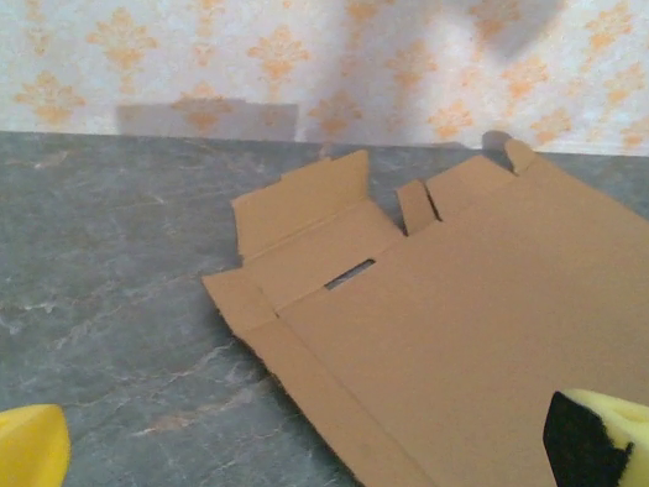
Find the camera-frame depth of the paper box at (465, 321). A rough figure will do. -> Looks like 0.40 m.
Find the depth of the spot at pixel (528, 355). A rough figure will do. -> Looks like 0.39 m.
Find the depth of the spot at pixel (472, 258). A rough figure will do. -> Looks like 0.46 m.
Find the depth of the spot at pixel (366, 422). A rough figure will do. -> Looks like 0.32 m.
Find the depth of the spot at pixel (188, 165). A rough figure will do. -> Looks like 0.47 m.
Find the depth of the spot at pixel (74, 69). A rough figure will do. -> Looks like 0.43 m.
